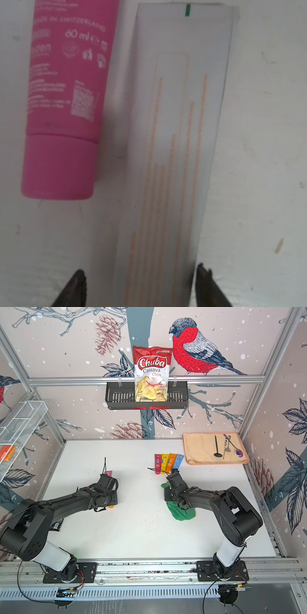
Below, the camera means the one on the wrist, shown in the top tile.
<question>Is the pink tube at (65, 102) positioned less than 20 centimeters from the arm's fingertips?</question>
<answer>yep</answer>
